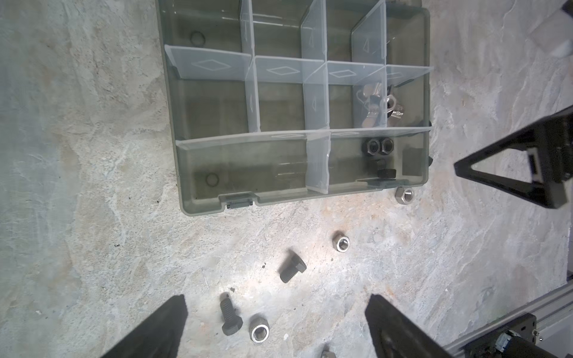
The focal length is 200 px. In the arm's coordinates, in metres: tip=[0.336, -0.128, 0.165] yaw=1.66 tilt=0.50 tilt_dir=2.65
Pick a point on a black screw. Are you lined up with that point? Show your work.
Black screw: at (233, 321)
Spot straight below the gripper: (237, 227)
Error right in the image ≈ -0.006 m
Error up in the image ≈ -0.103 m
Image right, in the arm's axes = (cos(yaw), sin(yaw)) = (cos(1.66), sin(1.66)) = (-0.089, 0.996)
Image up, in the arm's axes = (-sin(yaw), cos(yaw)) = (-0.996, -0.089)
Move = error right × image right + error up × image up = -0.006 × (-0.089, 0.996) + (-0.103) × (-0.996, -0.089) = (0.103, 0.003) m
Goal = tip + move = (0.336, -0.128) + (0.103, 0.003) = (0.439, -0.125) m
Distance to move = √(0.103² + 0.003²) = 0.103 m
Lined up (within 0.02 m)? 0.103 ≥ 0.02, so no
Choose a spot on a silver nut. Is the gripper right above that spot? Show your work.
Silver nut: at (259, 328)
Spot straight below the gripper: (237, 227)
Error right in the image ≈ 0.028 m
Error up in the image ≈ -0.128 m
Image right, in the arm's axes = (cos(yaw), sin(yaw)) = (cos(1.66), sin(1.66)) = (-0.089, 0.996)
Image up, in the arm's axes = (-sin(yaw), cos(yaw)) = (-0.996, -0.089)
Move = error right × image right + error up × image up = 0.028 × (-0.089, 0.996) + (-0.128) × (-0.996, -0.089) = (0.125, 0.039) m
Goal = tip + move = (0.336, -0.128) + (0.125, 0.039) = (0.461, -0.089) m
Distance to move = √(0.125² + 0.039²) = 0.131 m
Lined up (within 0.02 m)? 0.131 ≥ 0.02, so no
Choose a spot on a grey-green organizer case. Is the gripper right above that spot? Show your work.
Grey-green organizer case: at (269, 66)
Spot straight below the gripper: (237, 227)
Error right in the image ≈ 0.028 m
Error up in the image ≈ 0.160 m
Image right, in the arm's axes = (cos(yaw), sin(yaw)) = (cos(1.66), sin(1.66)) = (-0.089, 0.996)
Image up, in the arm's axes = (-sin(yaw), cos(yaw)) = (-0.996, -0.089)
Move = error right × image right + error up × image up = 0.028 × (-0.089, 0.996) + 0.160 × (-0.996, -0.089) = (-0.162, 0.014) m
Goal = tip + move = (0.336, -0.128) + (-0.162, 0.014) = (0.174, -0.114) m
Distance to move = √((-0.162)² + 0.014²) = 0.163 m
Lined up (within 0.02 m)? 0.163 ≥ 0.02, so no
